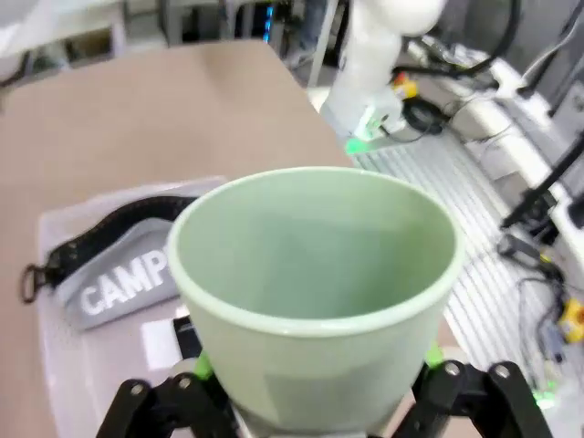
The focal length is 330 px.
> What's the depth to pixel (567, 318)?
Looks like 20.8in.
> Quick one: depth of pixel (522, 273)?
It's about 24.5in away.
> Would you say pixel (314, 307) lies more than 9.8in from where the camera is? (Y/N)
N.
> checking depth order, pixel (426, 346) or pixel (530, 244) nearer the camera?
Pixel (426, 346) is nearer the lens.
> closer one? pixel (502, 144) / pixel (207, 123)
Pixel (207, 123) sits closer.
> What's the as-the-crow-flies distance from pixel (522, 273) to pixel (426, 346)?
Best guess: 28.9in.
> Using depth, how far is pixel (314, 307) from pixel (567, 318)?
28.8in or so.
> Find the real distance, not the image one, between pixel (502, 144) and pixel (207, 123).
Best guess: 27.2in.
